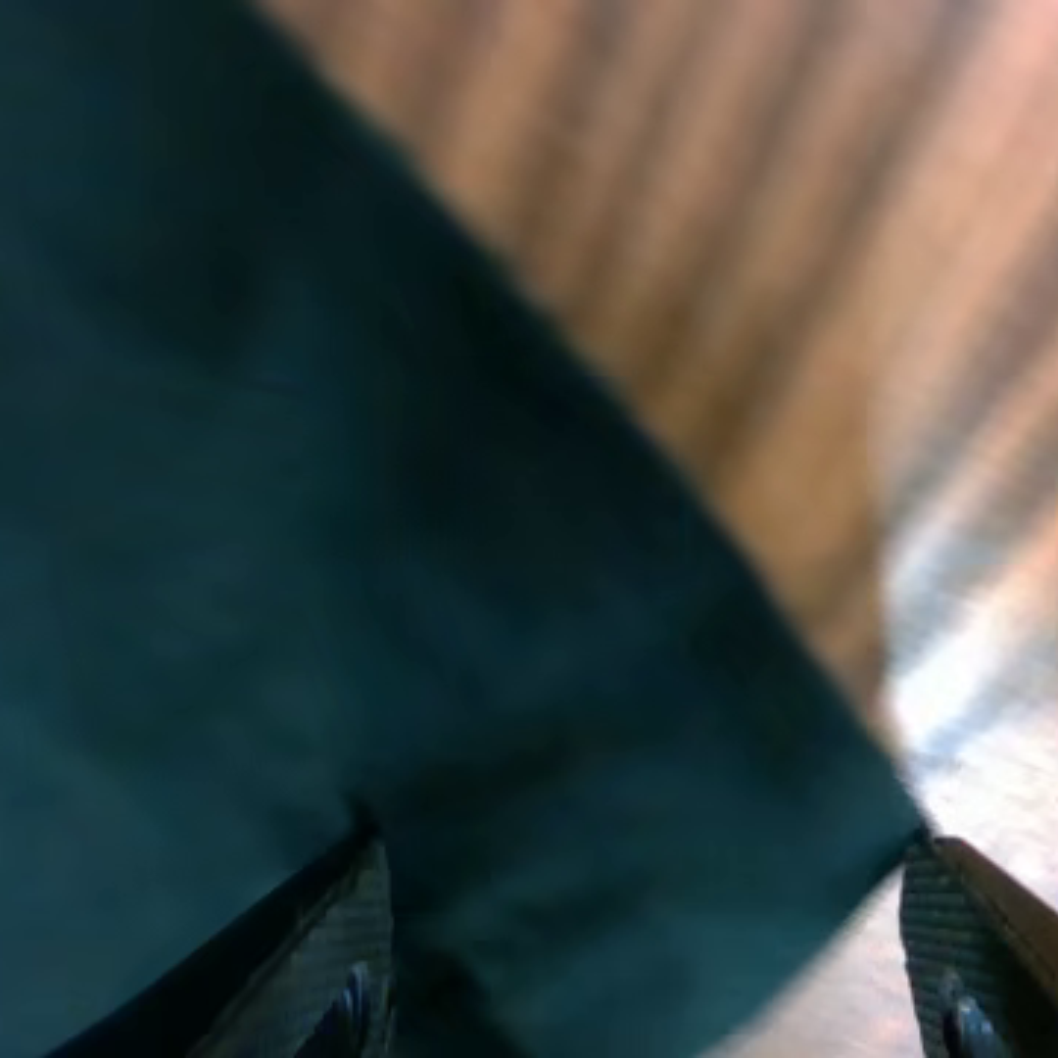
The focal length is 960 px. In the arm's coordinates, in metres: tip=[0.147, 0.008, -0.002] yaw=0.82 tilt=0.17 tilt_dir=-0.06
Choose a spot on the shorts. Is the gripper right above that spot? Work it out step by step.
Shorts: at (124, 530)
Spot straight below the gripper: (659, 810)
Error right in the image ≈ -0.044 m
Error up in the image ≈ 0.038 m
Image right, in the arm's axes = (cos(yaw), sin(yaw)) = (cos(0.82), sin(0.82)) = (0.682, 0.731)
Image up, in the arm's axes = (-sin(yaw), cos(yaw)) = (-0.731, 0.682)
Move = error right * image right + error up * image up = -0.044 * (0.682, 0.731) + 0.038 * (-0.731, 0.682) = (-0.058, -0.006) m
Target = tip + move = (0.147, 0.008) + (-0.058, -0.006) = (0.089, 0.002) m
Distance to move = sqrt((-0.058)^2 + (-0.006)^2) = 0.058 m
Lined up (within 0.02 m)? 0.058 >= 0.02, so no
